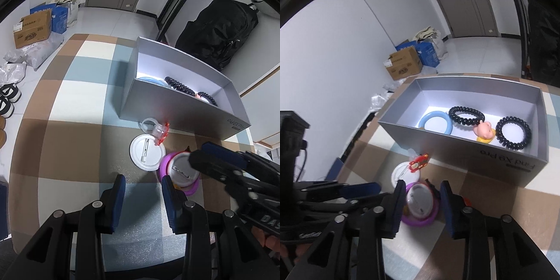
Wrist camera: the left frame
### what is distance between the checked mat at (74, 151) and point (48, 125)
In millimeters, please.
Just about 44 millimeters.

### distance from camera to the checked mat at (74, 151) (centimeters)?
Estimated at 12.1 centimeters.

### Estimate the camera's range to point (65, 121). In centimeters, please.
That's 12.8 centimeters.

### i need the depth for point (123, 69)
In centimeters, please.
The depth is 18.8 centimeters.

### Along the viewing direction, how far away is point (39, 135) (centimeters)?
Roughly 11.2 centimeters from the viewpoint.

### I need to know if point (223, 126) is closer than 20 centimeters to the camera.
Yes

